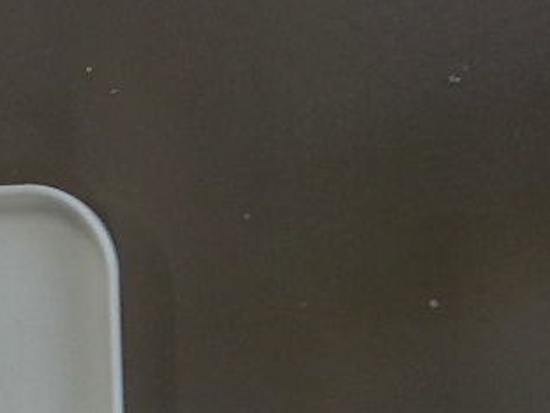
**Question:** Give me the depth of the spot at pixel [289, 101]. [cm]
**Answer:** 29.2 centimeters

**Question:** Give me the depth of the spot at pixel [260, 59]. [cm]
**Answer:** 29.3 centimeters

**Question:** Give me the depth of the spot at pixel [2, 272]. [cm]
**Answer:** 31.0 centimeters

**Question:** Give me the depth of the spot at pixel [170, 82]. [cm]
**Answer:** 29.9 centimeters

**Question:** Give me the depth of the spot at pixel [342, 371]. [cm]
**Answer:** 29.1 centimeters

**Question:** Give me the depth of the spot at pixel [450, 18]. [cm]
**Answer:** 28.2 centimeters

